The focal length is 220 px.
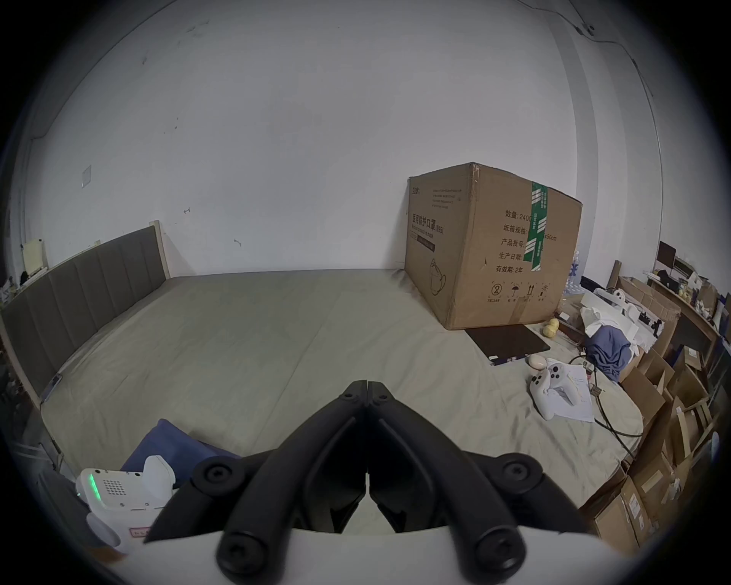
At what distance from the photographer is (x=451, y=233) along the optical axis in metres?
0.60

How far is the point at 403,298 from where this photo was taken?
834 mm

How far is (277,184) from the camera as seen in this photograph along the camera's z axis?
3.111 ft

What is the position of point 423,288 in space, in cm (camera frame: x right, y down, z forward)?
(24.2, -1.7, 86.7)

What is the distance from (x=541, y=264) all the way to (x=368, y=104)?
104.4 centimetres

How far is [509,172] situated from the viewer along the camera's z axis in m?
0.45

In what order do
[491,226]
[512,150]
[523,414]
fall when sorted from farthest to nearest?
[512,150], [491,226], [523,414]

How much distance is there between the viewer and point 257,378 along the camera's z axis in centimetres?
42.9

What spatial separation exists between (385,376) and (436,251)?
1.545 feet

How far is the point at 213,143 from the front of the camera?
0.79m

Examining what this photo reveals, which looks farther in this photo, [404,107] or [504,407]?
[404,107]

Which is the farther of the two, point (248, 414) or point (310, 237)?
point (310, 237)

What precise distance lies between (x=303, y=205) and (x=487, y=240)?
2.819 ft

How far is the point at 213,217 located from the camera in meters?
0.96

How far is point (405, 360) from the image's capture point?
1.690 ft

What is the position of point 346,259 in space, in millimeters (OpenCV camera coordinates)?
(-100, -181, 1146)

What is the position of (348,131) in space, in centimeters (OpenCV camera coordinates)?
(-7.8, -78.8, 86.8)

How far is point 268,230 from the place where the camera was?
103.8 centimetres

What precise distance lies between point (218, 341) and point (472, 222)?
0.78 metres

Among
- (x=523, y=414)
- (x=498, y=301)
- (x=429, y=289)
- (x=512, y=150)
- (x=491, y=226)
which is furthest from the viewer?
(x=512, y=150)

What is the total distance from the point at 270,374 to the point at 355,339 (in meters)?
0.24

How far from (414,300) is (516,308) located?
0.39 meters

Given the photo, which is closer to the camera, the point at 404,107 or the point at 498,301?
the point at 498,301
